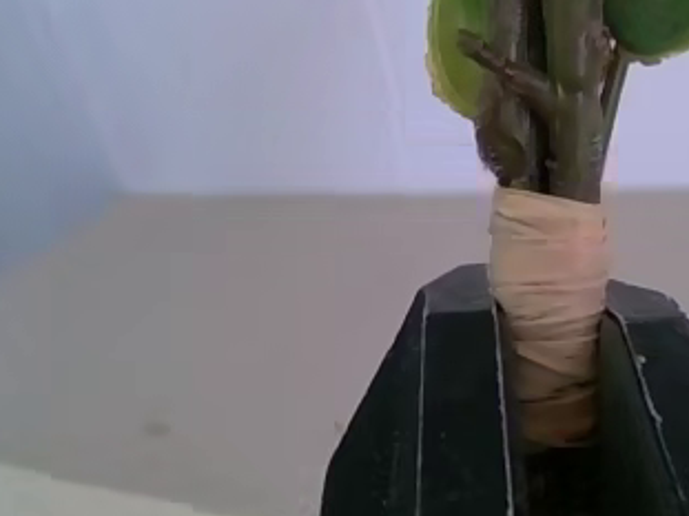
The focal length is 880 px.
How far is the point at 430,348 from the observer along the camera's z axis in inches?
2.99

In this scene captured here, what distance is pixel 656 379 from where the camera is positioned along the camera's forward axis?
70 millimetres

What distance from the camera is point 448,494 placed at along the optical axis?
0.061 metres

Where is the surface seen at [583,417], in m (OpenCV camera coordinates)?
(0.022, 0.015, 0.081)

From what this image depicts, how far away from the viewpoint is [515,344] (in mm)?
81

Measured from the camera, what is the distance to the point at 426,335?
78mm

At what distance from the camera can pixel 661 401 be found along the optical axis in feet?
0.222

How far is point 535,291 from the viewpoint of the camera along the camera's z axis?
8.1 cm

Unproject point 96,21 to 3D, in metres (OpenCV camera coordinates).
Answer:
(-0.247, -0.241, 0.918)

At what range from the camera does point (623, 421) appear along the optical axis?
0.233ft

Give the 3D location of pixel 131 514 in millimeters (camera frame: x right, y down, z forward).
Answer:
(-111, 137, 495)

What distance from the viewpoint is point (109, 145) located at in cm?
100.9
